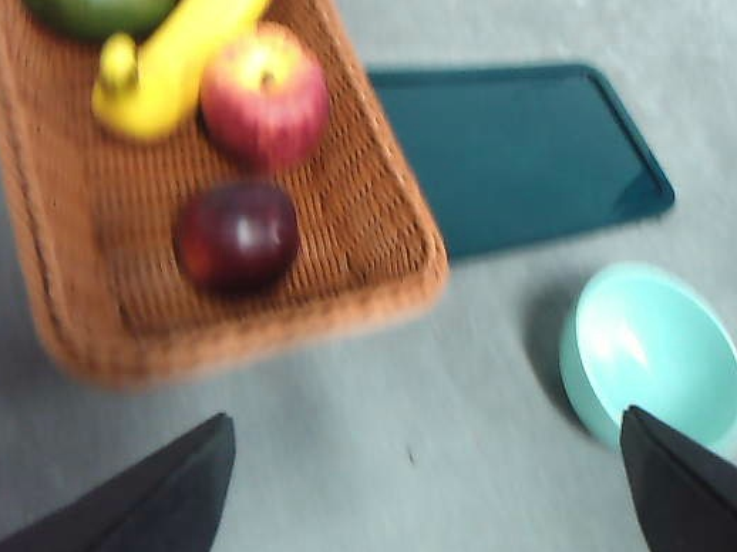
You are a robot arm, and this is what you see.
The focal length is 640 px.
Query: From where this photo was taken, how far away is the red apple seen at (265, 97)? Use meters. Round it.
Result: Estimated at 0.35 m.
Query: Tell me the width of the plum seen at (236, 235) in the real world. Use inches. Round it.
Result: My estimate is 3 in.
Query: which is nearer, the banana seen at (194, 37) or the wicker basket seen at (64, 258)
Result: That's the wicker basket.
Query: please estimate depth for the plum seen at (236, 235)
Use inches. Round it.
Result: It's roughly 13 in from the lens.
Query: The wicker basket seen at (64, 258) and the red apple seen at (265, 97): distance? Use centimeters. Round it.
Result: Best guess: 13 cm.
